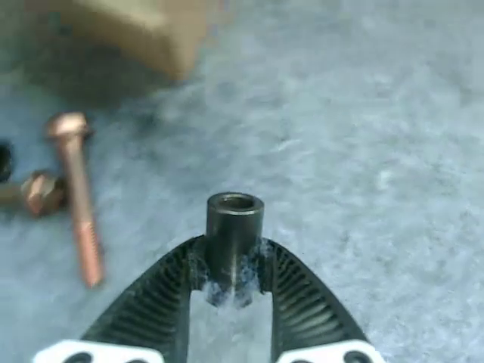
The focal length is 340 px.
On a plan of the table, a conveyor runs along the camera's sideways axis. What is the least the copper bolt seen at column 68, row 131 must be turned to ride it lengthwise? ~79 deg.
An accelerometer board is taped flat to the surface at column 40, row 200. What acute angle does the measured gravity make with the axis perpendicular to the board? ~33 deg.
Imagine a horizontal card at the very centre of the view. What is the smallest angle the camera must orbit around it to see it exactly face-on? ~3 deg.
